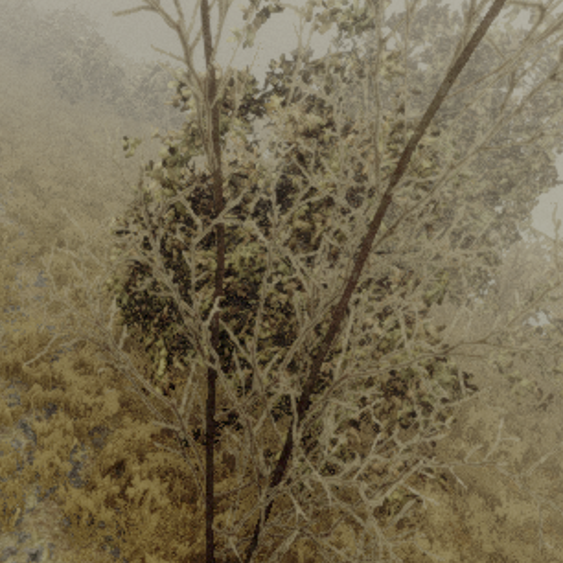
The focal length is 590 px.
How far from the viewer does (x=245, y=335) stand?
719 centimetres

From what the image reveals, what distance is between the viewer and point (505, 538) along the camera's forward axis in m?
8.43

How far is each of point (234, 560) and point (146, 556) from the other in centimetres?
116

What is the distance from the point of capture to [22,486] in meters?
6.92

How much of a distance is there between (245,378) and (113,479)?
6.28 ft

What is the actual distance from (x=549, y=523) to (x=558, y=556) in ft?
4.16

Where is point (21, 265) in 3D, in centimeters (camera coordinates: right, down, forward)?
(-520, -34, 1143)

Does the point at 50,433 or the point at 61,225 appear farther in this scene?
the point at 61,225

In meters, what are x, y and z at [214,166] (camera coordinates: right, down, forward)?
(-0.57, -0.97, 4.82)

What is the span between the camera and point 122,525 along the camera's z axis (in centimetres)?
644

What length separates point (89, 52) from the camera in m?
24.4

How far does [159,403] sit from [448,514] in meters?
4.37

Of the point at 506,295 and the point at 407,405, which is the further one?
the point at 506,295

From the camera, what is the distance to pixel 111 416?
7.77 metres

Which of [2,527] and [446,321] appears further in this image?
[446,321]

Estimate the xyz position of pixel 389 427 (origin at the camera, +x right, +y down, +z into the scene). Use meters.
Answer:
(1.30, 1.77, 7.48)

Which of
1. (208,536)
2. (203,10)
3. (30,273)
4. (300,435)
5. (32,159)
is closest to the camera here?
(203,10)

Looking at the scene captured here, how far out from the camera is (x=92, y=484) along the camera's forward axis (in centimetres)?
698

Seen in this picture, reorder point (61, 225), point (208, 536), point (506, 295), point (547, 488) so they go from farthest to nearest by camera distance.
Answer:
point (506, 295) > point (61, 225) > point (547, 488) > point (208, 536)

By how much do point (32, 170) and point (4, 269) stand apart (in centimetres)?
614

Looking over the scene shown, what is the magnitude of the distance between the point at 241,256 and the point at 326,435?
8.36 ft

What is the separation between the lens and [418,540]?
734 centimetres

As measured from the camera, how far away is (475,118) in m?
9.92
